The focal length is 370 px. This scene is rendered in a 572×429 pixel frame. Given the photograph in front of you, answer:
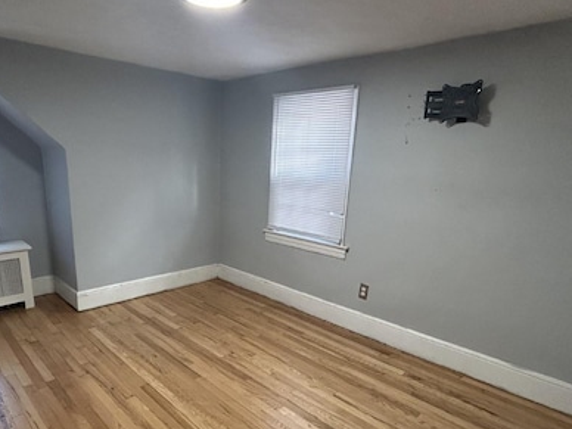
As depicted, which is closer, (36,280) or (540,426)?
(540,426)

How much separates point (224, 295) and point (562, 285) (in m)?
2.80

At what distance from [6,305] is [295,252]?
2.77 m

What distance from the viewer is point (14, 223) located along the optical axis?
3260mm

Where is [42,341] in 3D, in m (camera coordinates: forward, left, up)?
(2.58, 1.91, -0.99)

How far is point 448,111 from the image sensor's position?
2586 mm

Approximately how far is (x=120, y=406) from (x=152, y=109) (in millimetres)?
2679

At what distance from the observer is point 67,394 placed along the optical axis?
6.55 feet

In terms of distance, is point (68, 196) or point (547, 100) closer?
point (547, 100)

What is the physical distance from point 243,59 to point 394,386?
2.75m

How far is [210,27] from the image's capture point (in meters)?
2.38

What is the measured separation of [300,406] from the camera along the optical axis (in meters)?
2.10

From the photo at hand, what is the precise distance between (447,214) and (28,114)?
319cm

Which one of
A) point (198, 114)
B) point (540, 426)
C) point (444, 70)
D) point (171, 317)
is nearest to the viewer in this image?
point (540, 426)

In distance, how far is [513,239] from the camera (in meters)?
2.40

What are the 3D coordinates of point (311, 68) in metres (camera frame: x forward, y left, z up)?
(3.36, -0.19, 1.22)

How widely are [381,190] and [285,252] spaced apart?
1.17 m

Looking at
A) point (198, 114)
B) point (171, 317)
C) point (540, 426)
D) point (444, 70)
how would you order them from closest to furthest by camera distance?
1. point (540, 426)
2. point (444, 70)
3. point (171, 317)
4. point (198, 114)

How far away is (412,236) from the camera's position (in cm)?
283

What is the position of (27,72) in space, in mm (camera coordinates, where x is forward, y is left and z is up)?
(2731, 1965, 1045)

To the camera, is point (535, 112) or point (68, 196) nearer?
point (535, 112)

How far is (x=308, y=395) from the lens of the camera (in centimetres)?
220

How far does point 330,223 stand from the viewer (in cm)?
330
